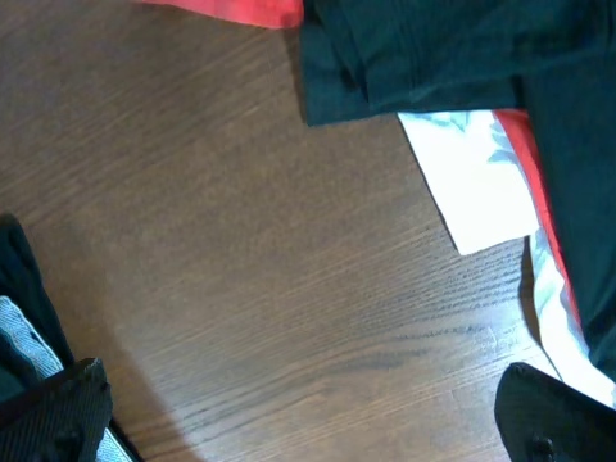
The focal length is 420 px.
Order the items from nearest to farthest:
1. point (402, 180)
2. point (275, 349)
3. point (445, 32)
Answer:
point (445, 32) < point (402, 180) < point (275, 349)

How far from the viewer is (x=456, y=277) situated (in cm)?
23.8

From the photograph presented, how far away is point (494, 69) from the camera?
194mm

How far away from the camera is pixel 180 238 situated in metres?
0.248

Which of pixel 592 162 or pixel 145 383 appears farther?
pixel 145 383

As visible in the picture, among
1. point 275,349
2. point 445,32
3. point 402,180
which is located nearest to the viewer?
point 445,32

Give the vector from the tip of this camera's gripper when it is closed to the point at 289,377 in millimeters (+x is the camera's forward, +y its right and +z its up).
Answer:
(165, -10, -57)

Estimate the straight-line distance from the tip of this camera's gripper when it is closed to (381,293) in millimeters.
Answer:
155

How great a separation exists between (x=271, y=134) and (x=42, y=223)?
0.154 meters

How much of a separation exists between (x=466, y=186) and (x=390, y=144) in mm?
47

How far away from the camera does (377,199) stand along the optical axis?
233 mm

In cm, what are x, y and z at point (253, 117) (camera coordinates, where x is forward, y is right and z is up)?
(23.0, -3.0, 6.3)

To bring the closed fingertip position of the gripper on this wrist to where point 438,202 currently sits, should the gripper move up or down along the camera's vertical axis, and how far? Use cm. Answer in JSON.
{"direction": "up", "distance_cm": 5.0}

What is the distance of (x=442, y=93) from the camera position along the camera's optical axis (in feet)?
0.674

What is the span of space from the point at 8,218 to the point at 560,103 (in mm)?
316

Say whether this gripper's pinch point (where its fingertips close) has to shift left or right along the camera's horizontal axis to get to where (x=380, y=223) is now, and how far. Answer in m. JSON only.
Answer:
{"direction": "right", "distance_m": 0.042}

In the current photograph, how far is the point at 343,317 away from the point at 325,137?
105mm

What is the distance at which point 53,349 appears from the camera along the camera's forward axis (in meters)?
0.270

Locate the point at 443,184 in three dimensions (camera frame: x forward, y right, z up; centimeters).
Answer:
(22.6, 7.3, 2.5)

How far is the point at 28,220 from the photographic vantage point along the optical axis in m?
0.255

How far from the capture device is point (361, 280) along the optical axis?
0.243m

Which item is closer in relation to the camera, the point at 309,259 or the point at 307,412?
the point at 309,259

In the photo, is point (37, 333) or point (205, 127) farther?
point (37, 333)

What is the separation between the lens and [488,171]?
0.721 ft

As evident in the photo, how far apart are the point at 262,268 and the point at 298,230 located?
3.2cm

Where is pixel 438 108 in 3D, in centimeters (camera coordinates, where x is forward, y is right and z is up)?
(20.8, 6.5, 6.1)

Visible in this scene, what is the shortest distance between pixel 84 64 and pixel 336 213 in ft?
0.548
